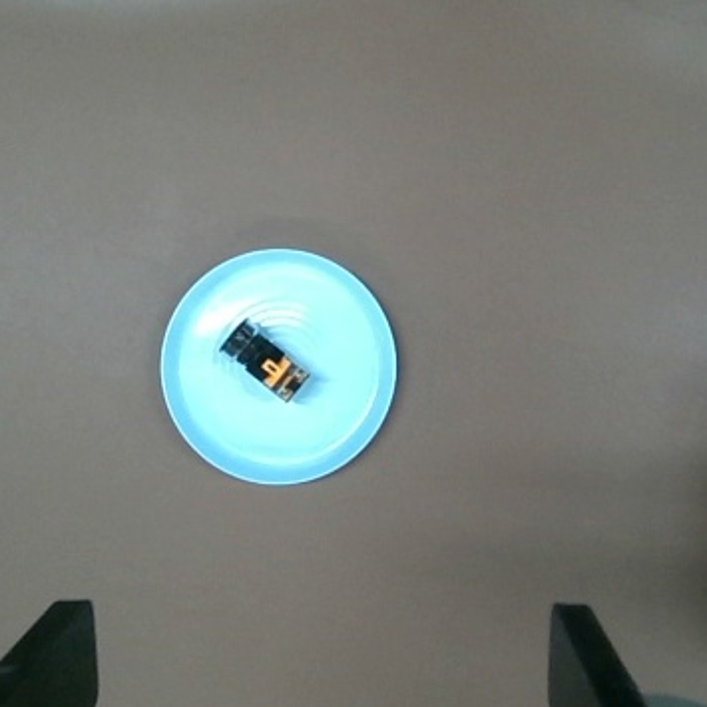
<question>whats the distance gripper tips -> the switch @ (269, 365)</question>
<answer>Around 43.3cm.</answer>
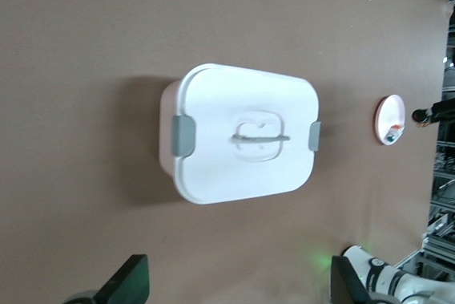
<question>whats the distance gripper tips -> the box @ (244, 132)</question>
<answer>Around 41.1cm.</answer>
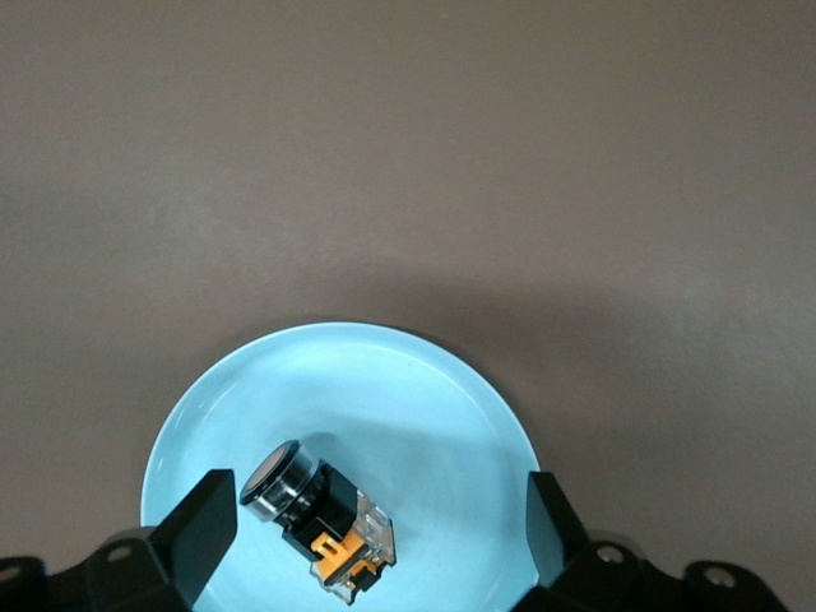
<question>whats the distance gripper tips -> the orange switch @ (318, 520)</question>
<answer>Around 5.8cm.</answer>
